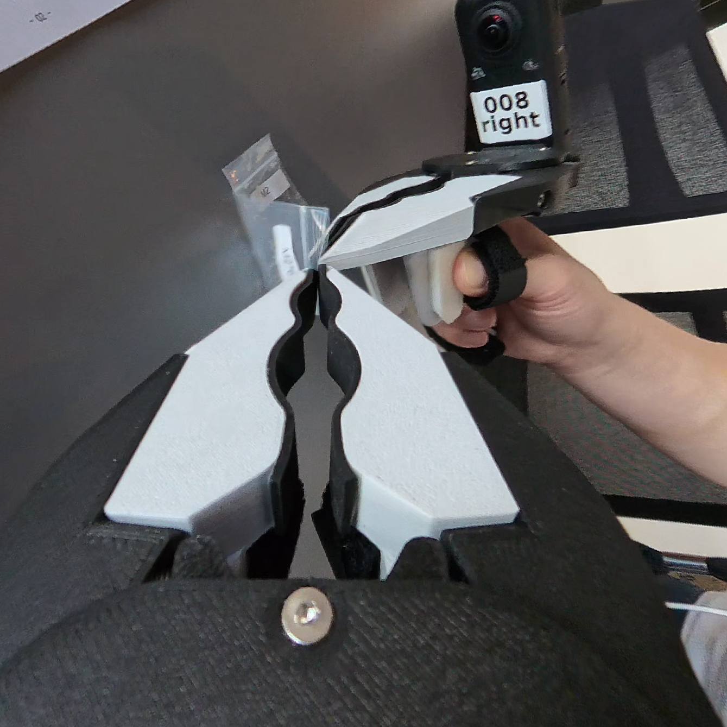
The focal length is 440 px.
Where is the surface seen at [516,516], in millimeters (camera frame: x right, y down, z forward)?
(22, 22, 70)

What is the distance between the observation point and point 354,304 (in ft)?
0.367

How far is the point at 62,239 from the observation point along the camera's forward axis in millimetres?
127

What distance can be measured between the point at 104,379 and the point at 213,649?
11.1cm

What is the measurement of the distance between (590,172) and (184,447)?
1.880ft

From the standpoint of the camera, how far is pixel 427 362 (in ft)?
0.314

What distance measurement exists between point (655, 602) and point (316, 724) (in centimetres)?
4.4

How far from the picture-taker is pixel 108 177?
0.140 metres

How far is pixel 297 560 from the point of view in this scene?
191 millimetres

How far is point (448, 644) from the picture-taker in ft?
0.174

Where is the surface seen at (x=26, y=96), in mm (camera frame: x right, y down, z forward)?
(-109, -86, 121)

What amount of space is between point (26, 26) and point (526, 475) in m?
0.194

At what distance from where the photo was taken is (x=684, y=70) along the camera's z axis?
0.515m

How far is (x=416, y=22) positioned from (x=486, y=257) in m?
0.340

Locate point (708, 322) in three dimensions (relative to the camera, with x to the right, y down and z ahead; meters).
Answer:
(0.649, -0.091, 0.902)

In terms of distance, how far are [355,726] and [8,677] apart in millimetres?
36

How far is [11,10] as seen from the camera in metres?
0.118

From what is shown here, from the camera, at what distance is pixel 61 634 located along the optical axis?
5.0 centimetres
